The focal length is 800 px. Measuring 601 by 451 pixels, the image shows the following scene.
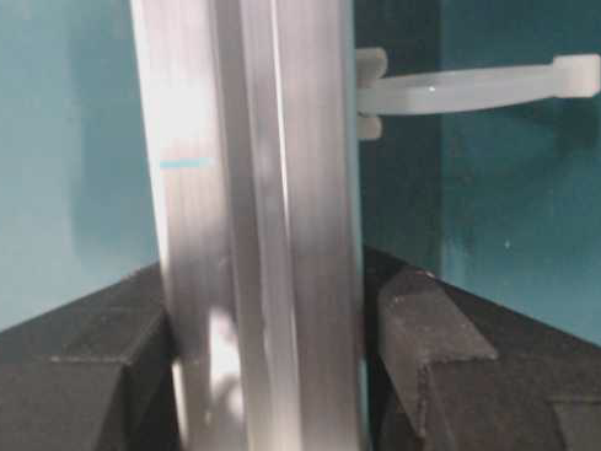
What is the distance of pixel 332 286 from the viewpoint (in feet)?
0.390

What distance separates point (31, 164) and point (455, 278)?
0.306 ft

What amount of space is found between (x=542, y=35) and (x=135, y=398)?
0.107 meters

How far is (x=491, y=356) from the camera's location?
9.1 cm

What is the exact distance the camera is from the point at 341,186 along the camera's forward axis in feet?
0.378

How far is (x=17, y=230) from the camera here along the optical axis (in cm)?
16.9

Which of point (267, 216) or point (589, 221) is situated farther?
point (589, 221)

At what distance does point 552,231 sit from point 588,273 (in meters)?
0.013

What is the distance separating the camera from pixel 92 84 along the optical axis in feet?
0.522

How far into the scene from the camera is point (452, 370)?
89 mm

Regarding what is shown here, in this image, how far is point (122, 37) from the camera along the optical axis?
156 millimetres

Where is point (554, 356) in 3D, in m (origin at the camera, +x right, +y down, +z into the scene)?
(0.028, 0.015, 0.090)

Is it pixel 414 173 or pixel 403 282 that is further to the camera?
pixel 414 173

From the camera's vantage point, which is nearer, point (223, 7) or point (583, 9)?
point (223, 7)

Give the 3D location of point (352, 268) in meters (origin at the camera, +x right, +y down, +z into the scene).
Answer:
(0.008, 0.006, 0.119)

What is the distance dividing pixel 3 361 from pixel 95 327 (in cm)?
1.5

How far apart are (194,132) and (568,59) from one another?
0.252ft

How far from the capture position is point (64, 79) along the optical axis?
15.9 centimetres

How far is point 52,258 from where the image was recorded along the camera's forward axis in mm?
171

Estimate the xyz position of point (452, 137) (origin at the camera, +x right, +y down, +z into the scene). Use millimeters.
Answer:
(31, -18, 165)
